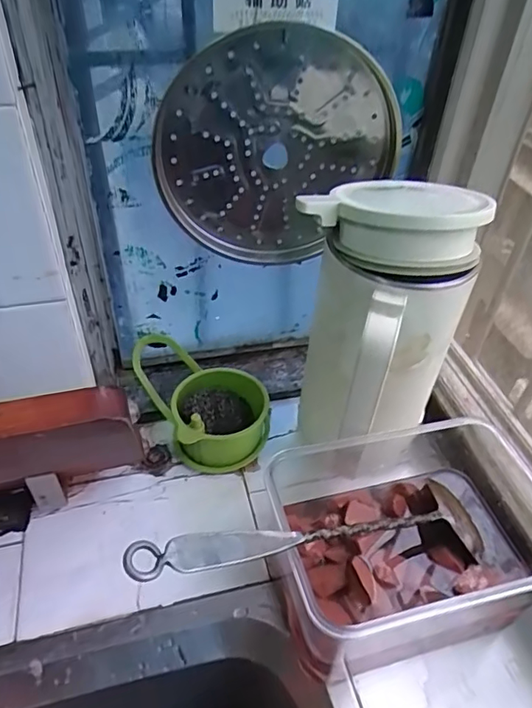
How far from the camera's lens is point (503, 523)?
47.1 cm

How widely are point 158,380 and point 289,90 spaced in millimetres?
367

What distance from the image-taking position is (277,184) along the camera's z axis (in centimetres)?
53.1

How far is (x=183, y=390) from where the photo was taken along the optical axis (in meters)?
0.581

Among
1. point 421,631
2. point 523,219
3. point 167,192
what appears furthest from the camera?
point 523,219

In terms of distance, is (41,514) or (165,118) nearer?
(165,118)

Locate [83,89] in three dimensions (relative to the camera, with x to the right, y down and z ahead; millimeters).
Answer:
(-171, -249, 494)

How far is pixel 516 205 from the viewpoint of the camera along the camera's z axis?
58.9 centimetres

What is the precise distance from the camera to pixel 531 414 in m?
0.686

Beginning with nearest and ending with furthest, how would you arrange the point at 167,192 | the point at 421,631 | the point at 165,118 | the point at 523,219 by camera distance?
the point at 421,631, the point at 165,118, the point at 167,192, the point at 523,219

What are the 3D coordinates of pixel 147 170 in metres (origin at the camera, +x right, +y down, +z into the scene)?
(-0.114, -0.176, 0.505)

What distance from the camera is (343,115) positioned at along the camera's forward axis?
0.488 meters

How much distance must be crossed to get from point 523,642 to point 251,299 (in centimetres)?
43.9

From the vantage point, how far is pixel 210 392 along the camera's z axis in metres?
0.565

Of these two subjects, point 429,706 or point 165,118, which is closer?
point 429,706

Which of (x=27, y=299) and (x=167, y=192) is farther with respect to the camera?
(x=167, y=192)

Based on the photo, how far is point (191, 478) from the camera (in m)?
0.572

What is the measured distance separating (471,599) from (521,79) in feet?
1.519

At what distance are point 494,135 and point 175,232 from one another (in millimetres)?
344

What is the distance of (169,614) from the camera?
0.468 metres

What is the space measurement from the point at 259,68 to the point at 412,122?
0.178m

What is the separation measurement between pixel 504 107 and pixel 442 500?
38.5 centimetres

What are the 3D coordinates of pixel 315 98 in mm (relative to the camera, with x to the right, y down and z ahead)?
(44, -230, 475)
